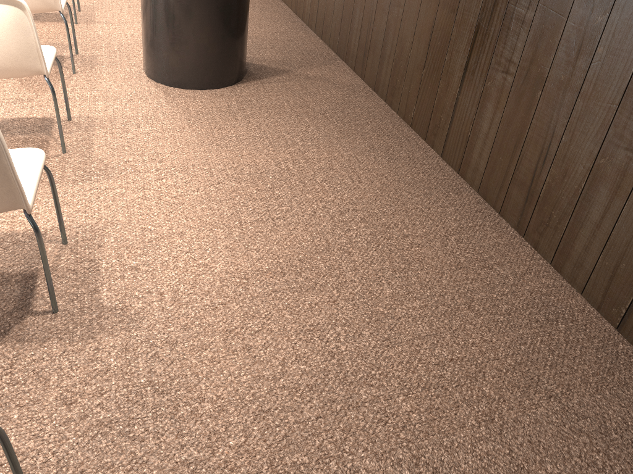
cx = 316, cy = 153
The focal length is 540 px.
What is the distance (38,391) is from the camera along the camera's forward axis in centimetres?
179

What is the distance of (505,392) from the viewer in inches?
79.0

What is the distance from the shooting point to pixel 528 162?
9.20 ft

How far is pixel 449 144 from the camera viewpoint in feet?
11.4

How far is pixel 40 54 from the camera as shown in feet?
9.05

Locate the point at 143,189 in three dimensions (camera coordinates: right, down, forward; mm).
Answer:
(-908, 191, 2847)

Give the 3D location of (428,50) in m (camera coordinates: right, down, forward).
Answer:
(0.75, -0.69, 3.62)

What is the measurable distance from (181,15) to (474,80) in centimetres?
202

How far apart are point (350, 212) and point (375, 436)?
1.27 m

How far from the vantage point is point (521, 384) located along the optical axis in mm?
2044

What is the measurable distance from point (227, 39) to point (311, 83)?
81cm

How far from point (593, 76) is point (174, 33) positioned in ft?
8.82

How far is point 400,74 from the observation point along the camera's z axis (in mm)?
4000

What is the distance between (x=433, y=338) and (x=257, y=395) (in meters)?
0.76

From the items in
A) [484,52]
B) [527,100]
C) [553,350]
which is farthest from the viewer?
[484,52]

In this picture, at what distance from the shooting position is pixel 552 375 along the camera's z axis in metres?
2.10

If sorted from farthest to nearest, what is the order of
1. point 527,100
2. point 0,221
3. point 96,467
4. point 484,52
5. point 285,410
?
1. point 484,52
2. point 527,100
3. point 0,221
4. point 285,410
5. point 96,467

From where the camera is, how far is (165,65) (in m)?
3.95

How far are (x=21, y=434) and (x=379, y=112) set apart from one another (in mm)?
3009

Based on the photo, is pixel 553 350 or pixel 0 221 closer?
pixel 553 350

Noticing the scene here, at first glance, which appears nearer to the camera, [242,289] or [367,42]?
[242,289]

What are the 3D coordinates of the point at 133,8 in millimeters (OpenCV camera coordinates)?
(-1901, -1508, 5620)

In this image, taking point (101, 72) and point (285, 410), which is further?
point (101, 72)
